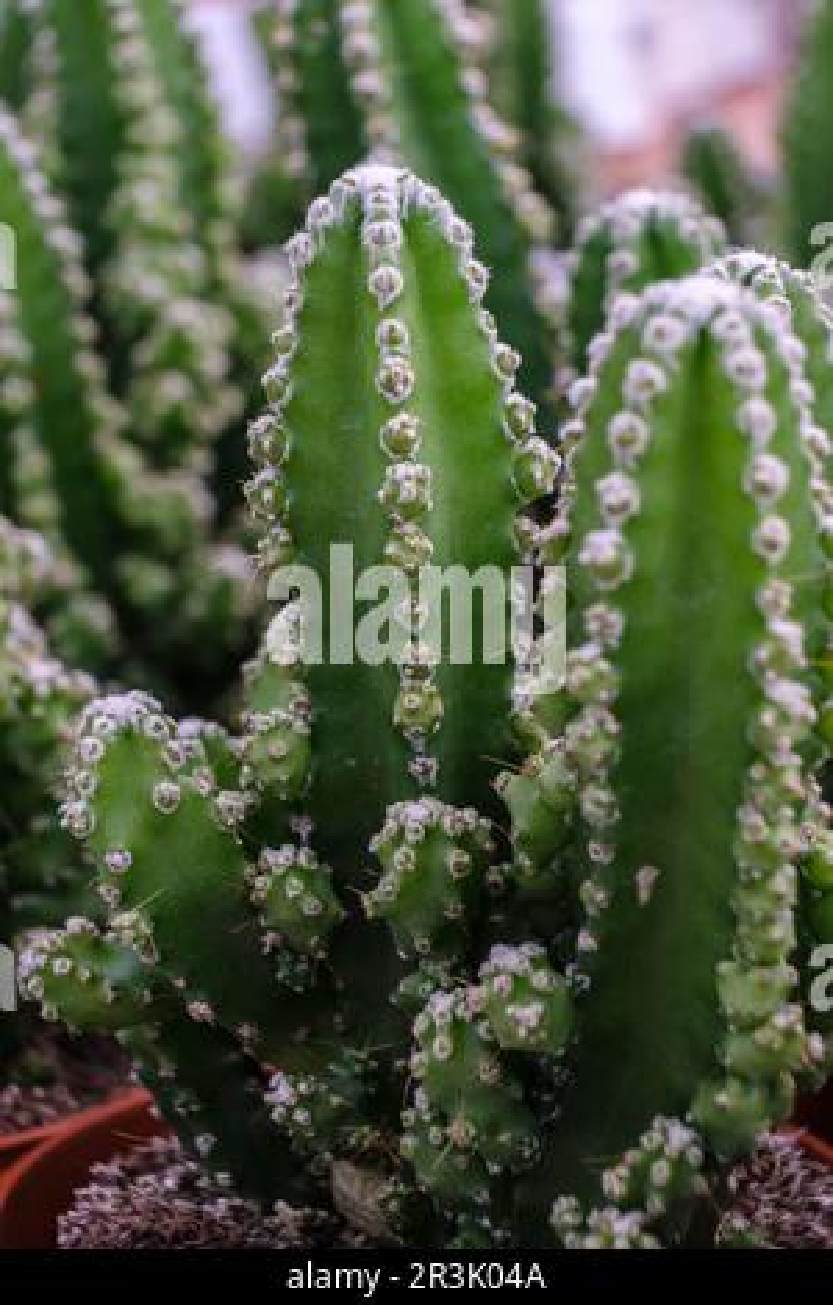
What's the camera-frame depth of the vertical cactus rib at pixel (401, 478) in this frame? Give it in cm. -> 39.1 centimeters
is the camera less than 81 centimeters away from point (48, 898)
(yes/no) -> Yes
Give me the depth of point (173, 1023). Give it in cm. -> 42.2 centimeters
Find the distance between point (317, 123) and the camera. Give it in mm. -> 579 millimeters
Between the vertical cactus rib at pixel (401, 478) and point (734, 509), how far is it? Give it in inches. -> 1.8 inches
